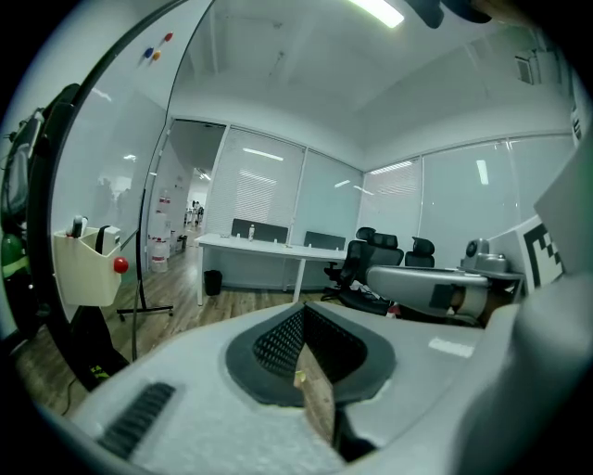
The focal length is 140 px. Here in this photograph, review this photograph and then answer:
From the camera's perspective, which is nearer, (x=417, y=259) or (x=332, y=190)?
(x=417, y=259)

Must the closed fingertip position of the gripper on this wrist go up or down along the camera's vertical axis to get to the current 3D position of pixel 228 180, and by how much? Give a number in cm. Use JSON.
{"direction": "up", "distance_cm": 83.2}

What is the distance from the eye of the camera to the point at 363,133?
251.7cm

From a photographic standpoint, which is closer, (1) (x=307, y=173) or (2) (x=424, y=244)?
(2) (x=424, y=244)

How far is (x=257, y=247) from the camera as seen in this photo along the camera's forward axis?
61.32 inches

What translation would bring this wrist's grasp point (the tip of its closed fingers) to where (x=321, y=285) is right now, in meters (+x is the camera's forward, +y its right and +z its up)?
(2.371, 0.388, -0.864)

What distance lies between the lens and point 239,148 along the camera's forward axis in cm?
176.8

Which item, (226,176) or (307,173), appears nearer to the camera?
(226,176)

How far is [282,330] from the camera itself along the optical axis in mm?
74

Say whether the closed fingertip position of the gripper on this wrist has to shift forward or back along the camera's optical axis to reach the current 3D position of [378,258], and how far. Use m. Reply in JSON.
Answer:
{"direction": "forward", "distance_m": 1.496}

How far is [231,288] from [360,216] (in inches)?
101.81

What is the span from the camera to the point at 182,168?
2311mm

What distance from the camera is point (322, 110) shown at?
6.992 ft

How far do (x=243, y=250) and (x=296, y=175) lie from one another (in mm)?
1421

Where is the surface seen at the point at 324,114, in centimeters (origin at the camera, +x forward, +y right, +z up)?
(215.3, 46.0, 230.3)

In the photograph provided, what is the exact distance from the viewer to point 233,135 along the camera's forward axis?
5.603 ft

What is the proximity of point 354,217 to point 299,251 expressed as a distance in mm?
1444

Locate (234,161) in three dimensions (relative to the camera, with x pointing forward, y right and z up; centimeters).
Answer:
(177.1, -94.3, 106.1)

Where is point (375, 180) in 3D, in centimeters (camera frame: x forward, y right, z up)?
(231.5, 139.2, 102.3)

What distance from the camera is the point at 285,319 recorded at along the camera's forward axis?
7.9 cm

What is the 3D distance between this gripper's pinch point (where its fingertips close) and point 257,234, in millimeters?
1962

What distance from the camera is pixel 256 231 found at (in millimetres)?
1957

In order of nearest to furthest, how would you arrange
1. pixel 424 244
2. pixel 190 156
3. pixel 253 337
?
1. pixel 253 337
2. pixel 424 244
3. pixel 190 156

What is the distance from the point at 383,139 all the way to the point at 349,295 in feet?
9.299

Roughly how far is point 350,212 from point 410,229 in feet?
3.704

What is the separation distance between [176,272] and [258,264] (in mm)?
1390

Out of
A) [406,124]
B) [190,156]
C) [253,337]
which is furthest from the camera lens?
[190,156]
